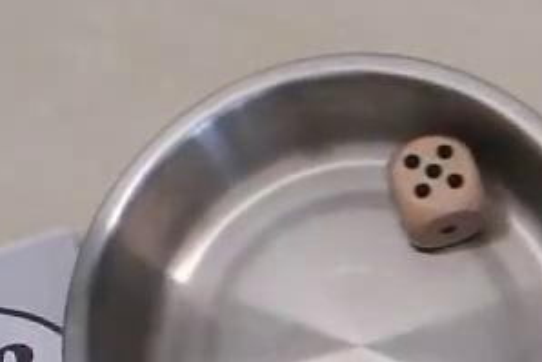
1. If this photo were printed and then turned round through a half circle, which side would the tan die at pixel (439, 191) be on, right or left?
left
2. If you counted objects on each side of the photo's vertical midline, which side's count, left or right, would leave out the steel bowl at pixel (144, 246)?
right
